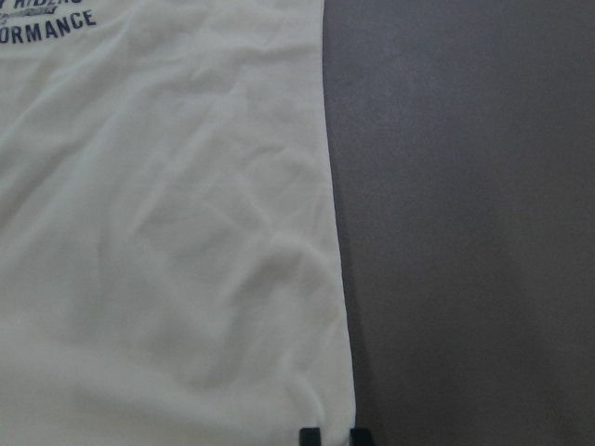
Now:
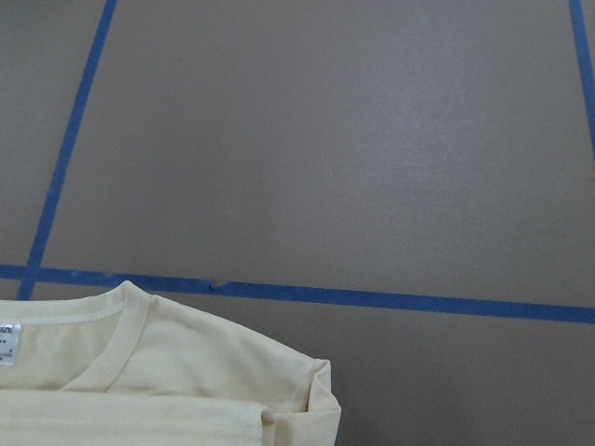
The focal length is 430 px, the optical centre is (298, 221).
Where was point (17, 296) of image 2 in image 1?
out of view
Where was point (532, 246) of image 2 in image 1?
out of view
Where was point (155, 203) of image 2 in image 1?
out of view
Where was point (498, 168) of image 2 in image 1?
out of view
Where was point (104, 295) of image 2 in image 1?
out of view
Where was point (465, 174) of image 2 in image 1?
out of view
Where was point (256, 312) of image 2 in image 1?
out of view
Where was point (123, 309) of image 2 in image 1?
out of view
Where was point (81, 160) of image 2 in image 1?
out of view
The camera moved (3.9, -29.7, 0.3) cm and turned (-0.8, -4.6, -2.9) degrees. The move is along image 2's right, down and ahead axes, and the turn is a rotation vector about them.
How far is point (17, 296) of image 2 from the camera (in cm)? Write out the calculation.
Same point in image 1: out of view, so can't triangulate
Estimated depth ≈ 29.2 cm
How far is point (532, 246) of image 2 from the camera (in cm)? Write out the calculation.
Same point in image 1: out of view, so can't triangulate
Estimated depth ≈ 28.9 cm
